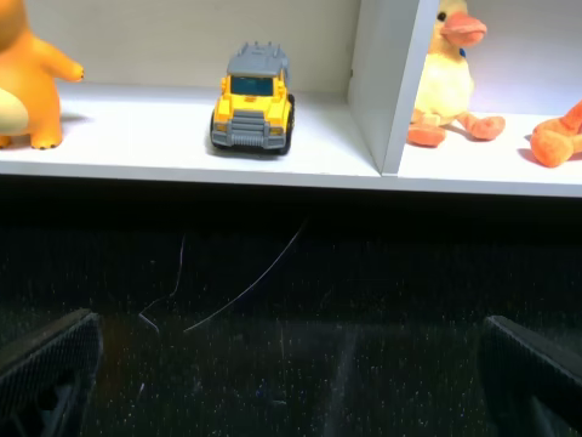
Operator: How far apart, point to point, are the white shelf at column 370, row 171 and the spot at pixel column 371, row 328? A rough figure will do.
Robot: 0.12 metres
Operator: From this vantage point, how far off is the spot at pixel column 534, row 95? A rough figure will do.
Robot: 0.44 metres
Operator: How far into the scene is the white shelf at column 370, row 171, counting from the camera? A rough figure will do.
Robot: 0.30 metres
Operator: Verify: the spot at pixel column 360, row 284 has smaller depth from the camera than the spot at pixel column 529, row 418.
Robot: Nope
